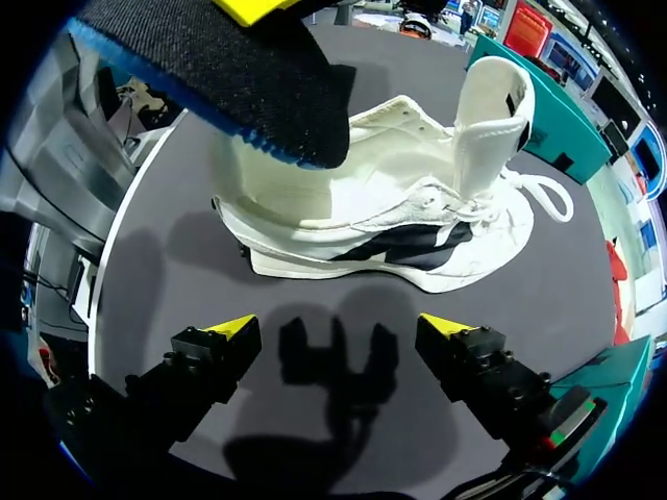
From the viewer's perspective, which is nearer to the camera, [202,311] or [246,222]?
[246,222]

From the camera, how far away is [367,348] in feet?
0.546

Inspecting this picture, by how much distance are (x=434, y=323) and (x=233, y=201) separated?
124 millimetres

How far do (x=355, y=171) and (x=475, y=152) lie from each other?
0.108 metres

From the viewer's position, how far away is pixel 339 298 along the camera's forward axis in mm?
183

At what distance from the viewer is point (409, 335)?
17.0cm

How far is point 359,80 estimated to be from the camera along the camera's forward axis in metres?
0.323

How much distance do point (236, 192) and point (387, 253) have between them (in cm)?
10.3

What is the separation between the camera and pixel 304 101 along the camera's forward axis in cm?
6.8

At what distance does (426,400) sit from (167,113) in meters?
2.101

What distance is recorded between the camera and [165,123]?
117.5cm

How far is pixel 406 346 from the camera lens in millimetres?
167

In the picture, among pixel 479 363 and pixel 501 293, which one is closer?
pixel 479 363

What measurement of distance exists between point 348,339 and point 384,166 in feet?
0.471

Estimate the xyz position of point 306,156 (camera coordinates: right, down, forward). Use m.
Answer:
(-0.010, -0.028, 0.071)

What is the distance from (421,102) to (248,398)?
18.14 inches

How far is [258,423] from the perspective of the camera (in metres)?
0.135

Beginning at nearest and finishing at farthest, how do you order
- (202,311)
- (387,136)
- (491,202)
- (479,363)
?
1. (479,363)
2. (491,202)
3. (387,136)
4. (202,311)

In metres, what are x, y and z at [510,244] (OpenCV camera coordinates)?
(0.156, 0.003, 0.152)

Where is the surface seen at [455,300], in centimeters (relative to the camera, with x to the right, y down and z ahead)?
(11.3, 5.7, 18.1)

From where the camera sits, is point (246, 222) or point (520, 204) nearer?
point (246, 222)

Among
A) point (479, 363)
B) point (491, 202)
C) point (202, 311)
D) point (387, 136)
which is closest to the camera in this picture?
point (479, 363)

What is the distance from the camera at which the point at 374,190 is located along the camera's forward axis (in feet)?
0.593
